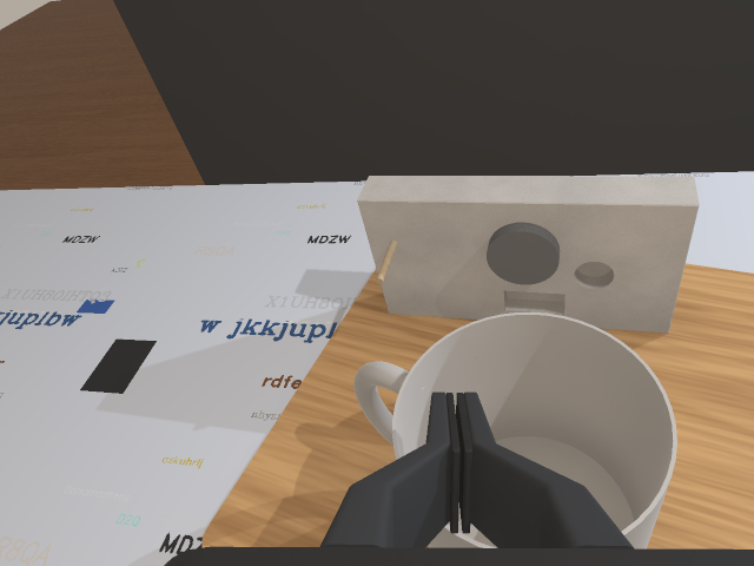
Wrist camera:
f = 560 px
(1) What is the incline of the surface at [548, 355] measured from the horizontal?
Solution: 90 deg.
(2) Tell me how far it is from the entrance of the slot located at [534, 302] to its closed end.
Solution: 1.0 centimetres.
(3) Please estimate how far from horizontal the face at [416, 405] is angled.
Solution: 90 deg.
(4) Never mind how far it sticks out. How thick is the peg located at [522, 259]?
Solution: 3.7 centimetres.
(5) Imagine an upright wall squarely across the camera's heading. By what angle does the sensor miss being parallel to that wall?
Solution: 42 deg.
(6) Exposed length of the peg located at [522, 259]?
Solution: 0.7 centimetres.
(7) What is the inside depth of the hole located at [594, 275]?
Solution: 0.9 centimetres.
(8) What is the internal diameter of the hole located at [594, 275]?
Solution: 2.0 centimetres.
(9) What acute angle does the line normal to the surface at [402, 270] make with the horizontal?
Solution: 0 deg.
